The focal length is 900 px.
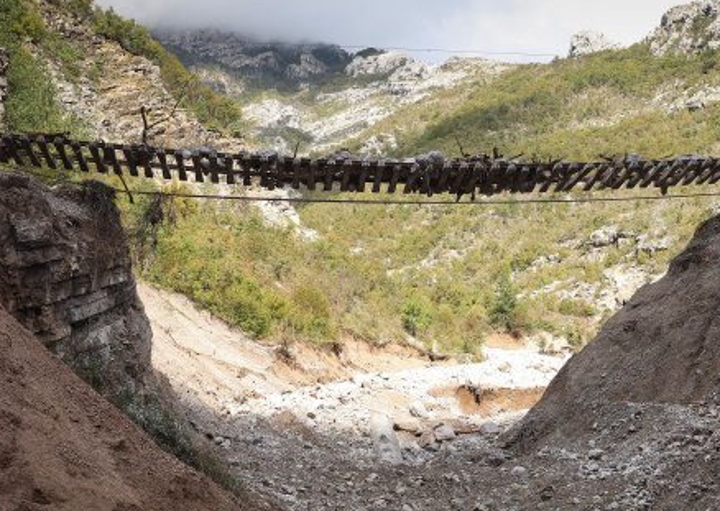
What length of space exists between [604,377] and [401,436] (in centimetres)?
450

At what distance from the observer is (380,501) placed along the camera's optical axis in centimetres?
1153

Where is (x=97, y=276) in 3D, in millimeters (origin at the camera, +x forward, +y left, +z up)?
(11075, 3138, -268)

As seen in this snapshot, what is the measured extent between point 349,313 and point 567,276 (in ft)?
68.2

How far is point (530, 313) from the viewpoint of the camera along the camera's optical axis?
38686 millimetres

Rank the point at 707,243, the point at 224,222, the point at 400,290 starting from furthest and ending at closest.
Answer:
1. the point at 400,290
2. the point at 224,222
3. the point at 707,243

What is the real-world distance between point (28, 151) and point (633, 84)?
209ft

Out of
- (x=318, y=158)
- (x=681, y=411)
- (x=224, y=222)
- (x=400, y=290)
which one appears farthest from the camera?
(x=400, y=290)

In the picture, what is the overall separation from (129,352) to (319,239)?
23.0 metres

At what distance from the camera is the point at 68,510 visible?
7211mm

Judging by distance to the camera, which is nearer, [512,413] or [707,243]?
[707,243]

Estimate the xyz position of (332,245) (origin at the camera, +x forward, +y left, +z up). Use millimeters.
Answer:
(33523, 973, 345)

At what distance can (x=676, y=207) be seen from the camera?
47.4 meters

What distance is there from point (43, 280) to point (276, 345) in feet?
46.2

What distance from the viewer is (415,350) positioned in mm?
30551

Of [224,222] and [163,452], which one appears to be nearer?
[163,452]

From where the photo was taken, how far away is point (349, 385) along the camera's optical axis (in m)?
21.8

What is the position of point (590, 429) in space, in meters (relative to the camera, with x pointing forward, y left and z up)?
(14.20, -3.73, -2.82)

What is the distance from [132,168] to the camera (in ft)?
37.2

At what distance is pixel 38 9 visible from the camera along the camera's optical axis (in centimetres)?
2896

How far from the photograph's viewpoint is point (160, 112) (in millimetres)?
28955

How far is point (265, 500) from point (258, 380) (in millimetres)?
11429

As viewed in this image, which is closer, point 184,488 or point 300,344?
point 184,488
